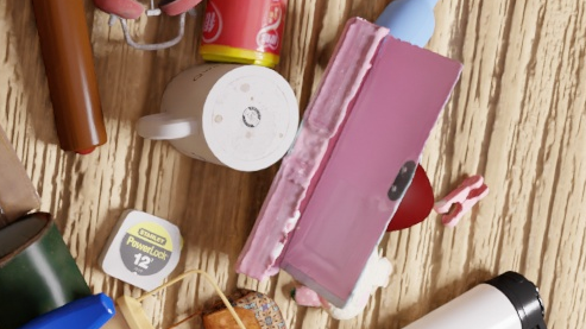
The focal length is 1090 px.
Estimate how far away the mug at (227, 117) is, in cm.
89.8
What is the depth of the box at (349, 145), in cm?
91.3
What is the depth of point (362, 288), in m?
0.975
